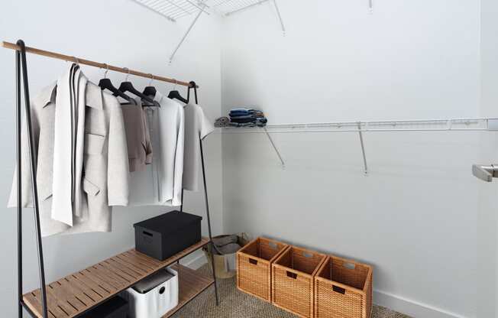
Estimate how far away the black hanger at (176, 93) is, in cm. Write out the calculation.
Edges: (170, 80), (187, 103)
True size ≈ 19.8 cm
Apparent size = sqrt((187 - 170)^2 + (103 - 80)^2) = 29 px
Focal length ≈ 260 px
Distance = focal length * true size / apparent size = 260 * 19.8 / 29 = 177.5 cm
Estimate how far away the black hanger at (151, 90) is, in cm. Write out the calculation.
Edges: (155, 79), (148, 96)
True size ≈ 11.2 cm
Apparent size = sqrt((155 - 148)^2 + (96 - 79)^2) = 18 px
Distance = focal length * true size / apparent size = 260 * 11.2 / 18 = 161.8 cm
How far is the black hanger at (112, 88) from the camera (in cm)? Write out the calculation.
Edges: (105, 64), (135, 102)
True size ≈ 26.5 cm
Apparent size = sqrt((135 - 105)^2 + (102 - 64)^2) = 48 px
Distance = focal length * true size / apparent size = 260 * 26.5 / 48 = 143.5 cm
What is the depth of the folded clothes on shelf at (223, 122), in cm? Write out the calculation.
Edges: (214, 123), (230, 123)
True size ≈ 13.8 cm
Apparent size = 230 - 214 = 16 px
Distance = focal length * true size / apparent size = 260 * 13.8 / 16 = 224.2 cm
